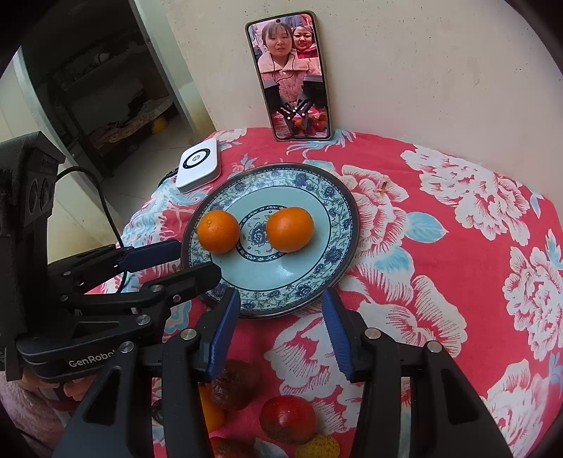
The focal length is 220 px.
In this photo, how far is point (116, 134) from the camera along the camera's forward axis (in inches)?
69.50

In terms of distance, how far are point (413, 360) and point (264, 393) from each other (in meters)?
0.09

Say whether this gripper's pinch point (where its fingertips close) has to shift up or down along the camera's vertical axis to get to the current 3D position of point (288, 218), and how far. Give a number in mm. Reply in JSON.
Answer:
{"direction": "up", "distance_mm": 49}

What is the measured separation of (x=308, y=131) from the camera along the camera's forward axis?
0.24 m

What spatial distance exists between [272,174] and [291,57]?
0.13 metres

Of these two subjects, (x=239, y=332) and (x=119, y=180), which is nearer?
(x=239, y=332)

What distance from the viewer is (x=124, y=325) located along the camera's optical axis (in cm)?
6.8

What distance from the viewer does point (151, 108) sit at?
207.0cm

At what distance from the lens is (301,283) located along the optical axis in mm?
144

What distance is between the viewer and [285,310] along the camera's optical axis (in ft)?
0.43

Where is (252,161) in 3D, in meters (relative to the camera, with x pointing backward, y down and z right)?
(-0.247, -0.091, -0.035)

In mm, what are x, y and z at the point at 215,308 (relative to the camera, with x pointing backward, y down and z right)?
(-94, 33, -31)

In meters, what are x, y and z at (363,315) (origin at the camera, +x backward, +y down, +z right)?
(-0.126, 0.050, 0.052)

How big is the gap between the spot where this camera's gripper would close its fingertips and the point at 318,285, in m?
0.02

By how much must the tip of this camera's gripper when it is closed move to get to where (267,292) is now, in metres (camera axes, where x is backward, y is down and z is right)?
(-0.018, 0.002, -0.011)

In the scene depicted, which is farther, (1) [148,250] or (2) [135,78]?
(2) [135,78]

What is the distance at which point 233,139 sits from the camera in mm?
295

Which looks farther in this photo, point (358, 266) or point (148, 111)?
point (148, 111)

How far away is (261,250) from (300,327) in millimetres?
67

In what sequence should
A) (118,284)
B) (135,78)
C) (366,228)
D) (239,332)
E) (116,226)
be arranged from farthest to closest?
1. (135,78)
2. (116,226)
3. (118,284)
4. (366,228)
5. (239,332)

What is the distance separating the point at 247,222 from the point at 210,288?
72 millimetres

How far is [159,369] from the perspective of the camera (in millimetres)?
59

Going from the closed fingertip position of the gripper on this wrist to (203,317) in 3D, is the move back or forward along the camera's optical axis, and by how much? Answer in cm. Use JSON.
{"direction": "back", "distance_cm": 4.3}

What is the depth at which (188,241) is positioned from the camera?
182 millimetres

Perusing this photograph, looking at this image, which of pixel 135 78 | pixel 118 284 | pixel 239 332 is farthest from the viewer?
pixel 135 78

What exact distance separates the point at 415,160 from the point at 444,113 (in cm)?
6.8

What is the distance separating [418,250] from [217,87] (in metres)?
0.32
